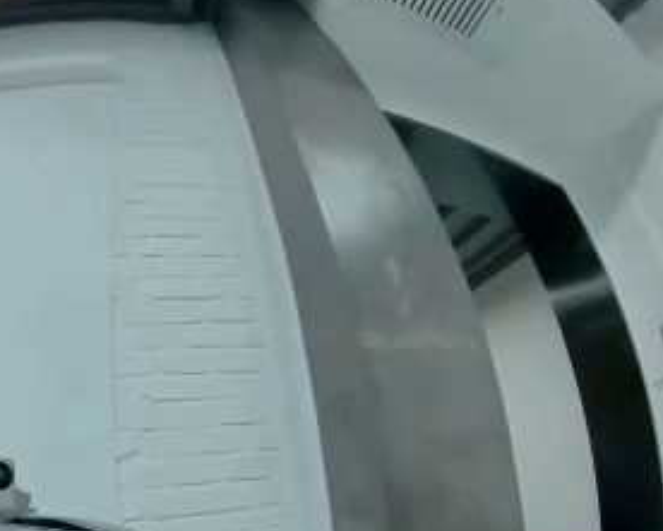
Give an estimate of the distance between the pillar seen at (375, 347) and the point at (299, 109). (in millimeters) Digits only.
685
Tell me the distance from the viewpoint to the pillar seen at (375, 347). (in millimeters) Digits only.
698
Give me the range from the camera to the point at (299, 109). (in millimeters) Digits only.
1044
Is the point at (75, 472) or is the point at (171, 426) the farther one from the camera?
point at (171, 426)
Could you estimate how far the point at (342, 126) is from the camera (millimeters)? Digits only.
1082
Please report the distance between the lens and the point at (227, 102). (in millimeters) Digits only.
1315
